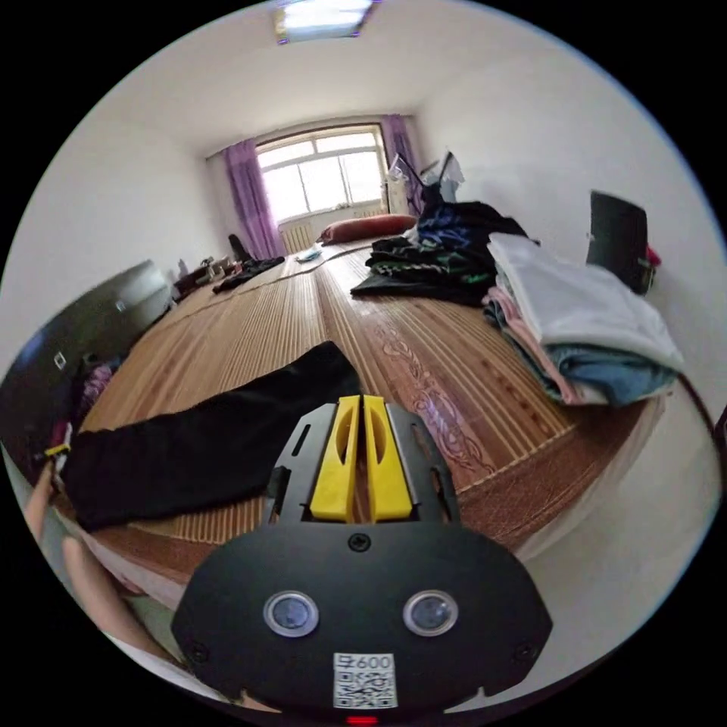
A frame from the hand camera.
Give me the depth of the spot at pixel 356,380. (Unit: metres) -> 0.411
